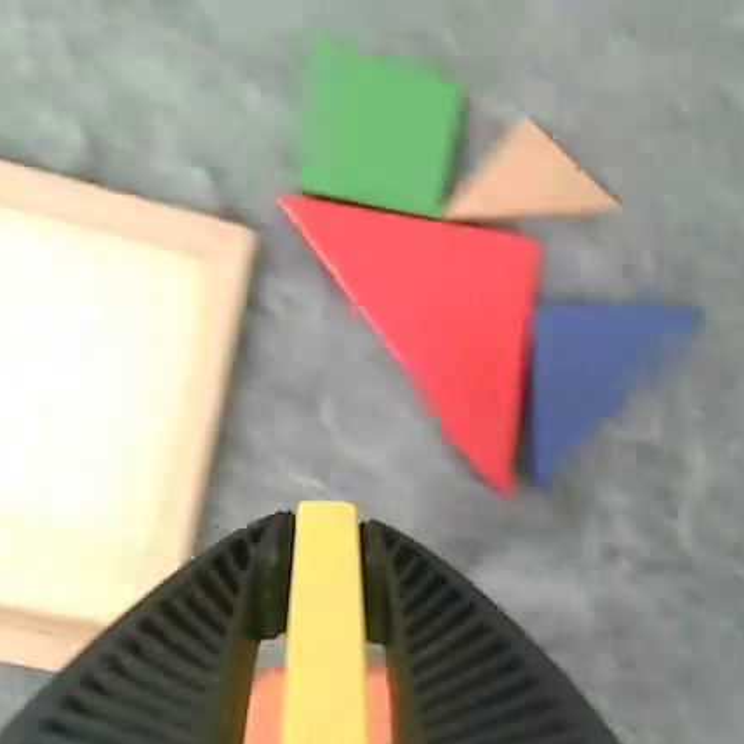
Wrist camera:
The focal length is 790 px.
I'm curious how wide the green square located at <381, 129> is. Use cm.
4.0 cm wide.

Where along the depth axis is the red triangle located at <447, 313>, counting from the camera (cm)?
About 20.6 cm.

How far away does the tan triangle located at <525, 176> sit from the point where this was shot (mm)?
Roughly 207 mm.

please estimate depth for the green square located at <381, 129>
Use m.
0.201 m from the camera.

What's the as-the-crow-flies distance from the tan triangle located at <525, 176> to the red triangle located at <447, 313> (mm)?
It's about 42 mm.

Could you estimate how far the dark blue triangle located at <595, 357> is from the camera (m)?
Close to 0.211 m.

